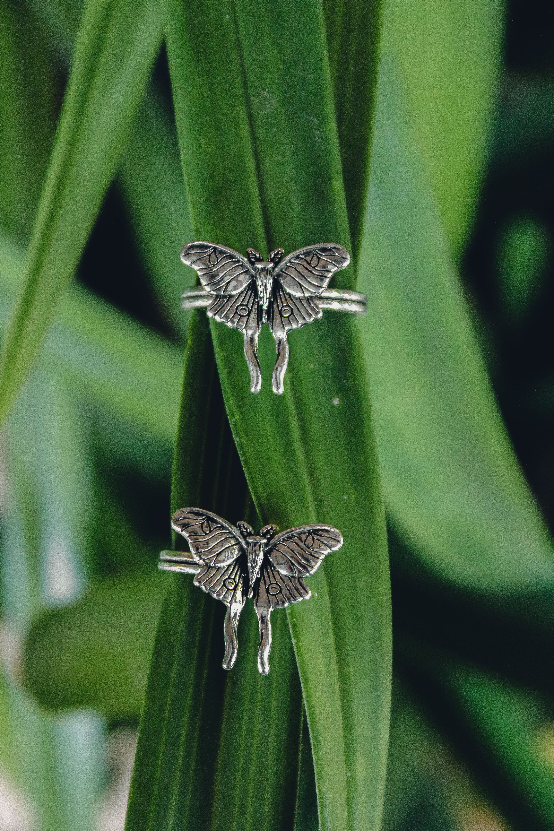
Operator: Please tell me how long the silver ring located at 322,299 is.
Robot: The maximum extent of the silver ring located at 322,299 is roughly 2.1 cm.
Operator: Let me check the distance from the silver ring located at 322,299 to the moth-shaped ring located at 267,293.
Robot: A string stretched from the silver ring located at 322,299 to the moth-shaped ring located at 267,293 would measure 0.6 cm.
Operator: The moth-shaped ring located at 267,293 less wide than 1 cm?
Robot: Nope.
